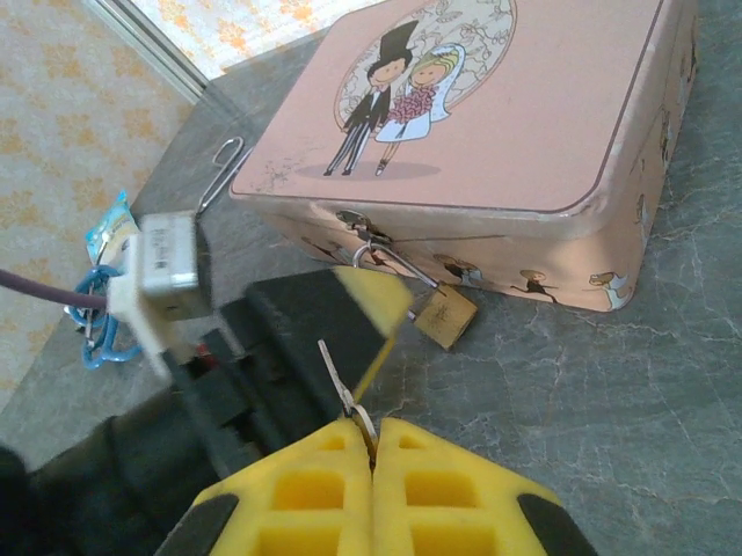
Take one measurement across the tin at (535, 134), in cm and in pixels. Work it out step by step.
Actual span ~ 24.8 cm
Edges: (292, 87), (669, 161)
Span in the image = sqrt((669 - 292)**2 + (161 - 87)**2) = 384 px
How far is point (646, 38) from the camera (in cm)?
17.8
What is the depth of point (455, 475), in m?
0.07
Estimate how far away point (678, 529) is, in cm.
16.8
